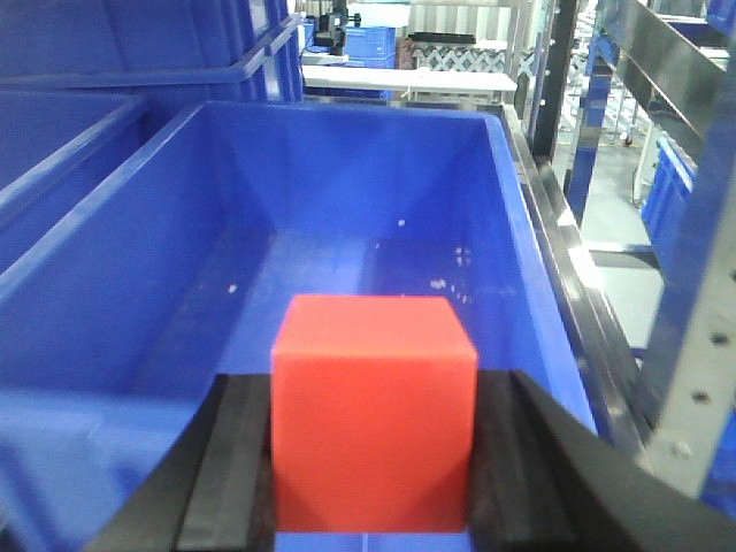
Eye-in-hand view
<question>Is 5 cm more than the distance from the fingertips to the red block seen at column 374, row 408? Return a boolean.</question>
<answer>true</answer>
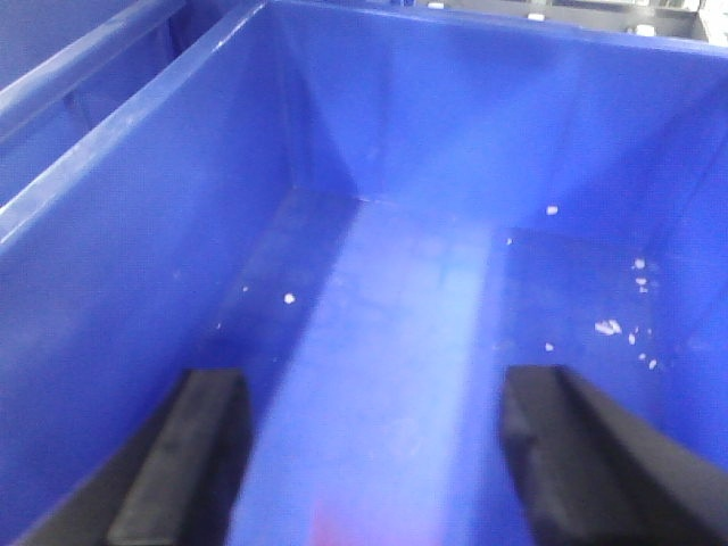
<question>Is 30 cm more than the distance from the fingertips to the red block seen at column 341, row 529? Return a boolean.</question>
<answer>true</answer>
